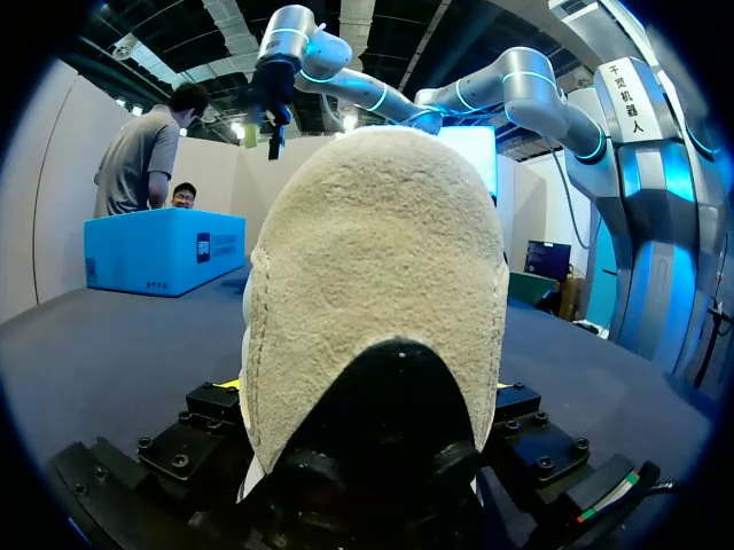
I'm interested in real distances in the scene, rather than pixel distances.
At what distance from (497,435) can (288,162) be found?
2.62 meters

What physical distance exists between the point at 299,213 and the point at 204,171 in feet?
9.08

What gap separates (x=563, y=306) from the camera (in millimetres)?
1922

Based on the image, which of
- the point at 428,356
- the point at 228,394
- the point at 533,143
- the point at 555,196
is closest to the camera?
the point at 428,356

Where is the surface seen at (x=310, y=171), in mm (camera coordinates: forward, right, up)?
(63, -16, 31)

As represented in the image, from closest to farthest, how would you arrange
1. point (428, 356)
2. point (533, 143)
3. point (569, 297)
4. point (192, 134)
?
point (428, 356), point (569, 297), point (533, 143), point (192, 134)

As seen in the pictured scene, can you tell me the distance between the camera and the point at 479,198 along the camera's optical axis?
0.206ft

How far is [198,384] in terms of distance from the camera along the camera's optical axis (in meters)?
0.13

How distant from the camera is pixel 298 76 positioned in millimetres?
433

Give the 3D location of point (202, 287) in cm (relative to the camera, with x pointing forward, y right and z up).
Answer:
(37.7, -30.1, -1.3)

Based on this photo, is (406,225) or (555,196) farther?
(555,196)

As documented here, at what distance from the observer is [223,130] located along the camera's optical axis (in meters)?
3.81

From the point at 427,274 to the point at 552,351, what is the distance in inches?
10.45

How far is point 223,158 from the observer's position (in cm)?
208.2

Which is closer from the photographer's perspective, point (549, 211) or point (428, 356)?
point (428, 356)

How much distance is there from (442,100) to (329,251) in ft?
2.38

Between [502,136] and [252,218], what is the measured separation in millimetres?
3951

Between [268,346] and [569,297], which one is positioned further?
[569,297]

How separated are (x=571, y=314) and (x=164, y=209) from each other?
120.45 inches

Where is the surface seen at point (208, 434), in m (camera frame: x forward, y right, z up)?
(0.055, -0.051, -0.051)

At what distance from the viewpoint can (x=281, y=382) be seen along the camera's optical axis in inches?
2.20

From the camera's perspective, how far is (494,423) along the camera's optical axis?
69 millimetres

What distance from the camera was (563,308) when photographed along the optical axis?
6.334 feet
